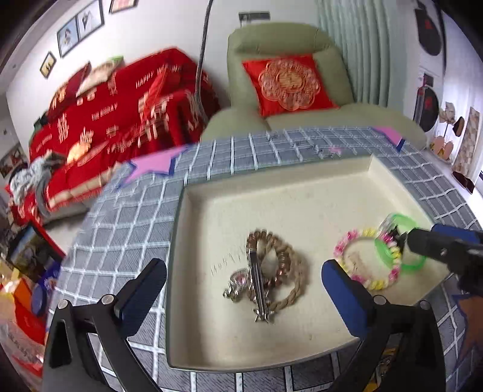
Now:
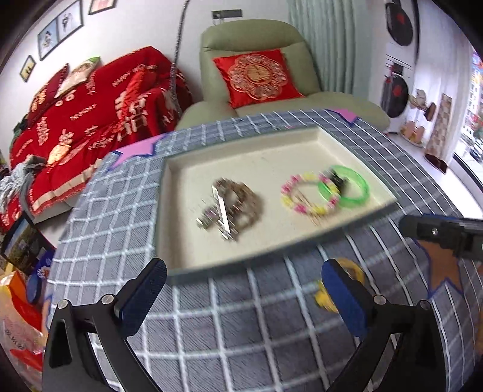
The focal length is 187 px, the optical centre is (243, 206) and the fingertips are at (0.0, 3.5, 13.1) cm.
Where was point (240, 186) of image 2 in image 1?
[281, 247]
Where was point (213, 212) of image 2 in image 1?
[244, 278]
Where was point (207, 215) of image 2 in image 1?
[237, 282]
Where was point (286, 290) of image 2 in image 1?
[325, 383]
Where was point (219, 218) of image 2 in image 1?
[252, 291]
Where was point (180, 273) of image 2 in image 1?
[200, 368]
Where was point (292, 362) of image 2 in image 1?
out of view
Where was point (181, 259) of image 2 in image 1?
[201, 344]
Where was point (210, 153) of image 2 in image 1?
[241, 184]
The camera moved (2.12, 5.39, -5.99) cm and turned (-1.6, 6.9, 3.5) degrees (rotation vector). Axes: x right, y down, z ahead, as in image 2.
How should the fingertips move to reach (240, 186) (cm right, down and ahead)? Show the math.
Same point in image 1: (281, 247)
Lens distortion: small
With the camera's turn undone = (281, 247) rotated by (1.6, -6.9, -3.5) degrees = (260, 239)
Shift in y = 239 - 186 = 53 px
Pixels from centre = 239 - 206 = 33 px
Depth = (focal length * move down - pixels from centre * move ahead) / shift = (187 * 5.39 - 33 * (-5.99)) / 53 = (1007.93 - (-197.67)) / 53 = 1205.6 / 53 = 22.7 cm
Right of the camera = (x - centre x) * depth / focal length = (240 - 243) * 22.7 / 187 = -0.4 cm
Down from the camera = (y - centre y) * depth / focal length = (186 - 206) * 22.7 / 187 = -2.4 cm
From the fingertips = (right, down, depth) - fingertips = (-0.4, -2.4, 22.7) - (0.0, 3.5, 13.1) = (-0.4, -5.9, 9.6) cm
Would closing now pinch that exact spot? no
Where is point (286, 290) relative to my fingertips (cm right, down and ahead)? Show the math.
Same point in image 1: (325, 383)
Lens distortion: too large to triangulate
Estimated depth: about 15.8 cm
Right of the camera: about 3.9 cm
Down from the camera: about 7.9 cm
From the fingertips = (right, down, depth) - fingertips = (3.9, 7.9, 15.8) - (0.0, 3.5, 13.1) = (3.9, 4.4, 2.7) cm
Would closing now pinch that exact spot? no
